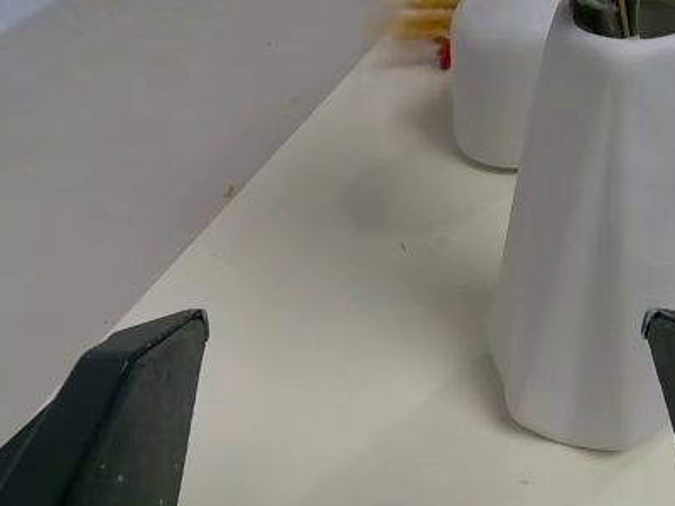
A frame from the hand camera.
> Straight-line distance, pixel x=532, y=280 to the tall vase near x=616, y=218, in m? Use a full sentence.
The real-world distance between pixel x=532, y=280 and the tall vase near x=616, y=218 is approximately 0.031 m.
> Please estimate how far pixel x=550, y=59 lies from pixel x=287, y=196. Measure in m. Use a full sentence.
Between pixel x=550, y=59 and pixel x=287, y=196, the distance is 0.221 m.
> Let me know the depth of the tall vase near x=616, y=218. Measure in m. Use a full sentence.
The tall vase near x=616, y=218 is at a depth of 0.166 m.
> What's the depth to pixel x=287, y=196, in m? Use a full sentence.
The camera depth at pixel x=287, y=196 is 0.367 m.
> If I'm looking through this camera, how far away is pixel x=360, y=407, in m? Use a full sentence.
Relative to the camera, pixel x=360, y=407 sits at a depth of 0.248 m.
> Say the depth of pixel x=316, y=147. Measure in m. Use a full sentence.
By my estimate, pixel x=316, y=147 is 0.398 m from the camera.
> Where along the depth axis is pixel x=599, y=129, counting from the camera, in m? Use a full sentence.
In camera coordinates, pixel x=599, y=129 has a depth of 0.156 m.
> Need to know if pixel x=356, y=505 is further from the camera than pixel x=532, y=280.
yes
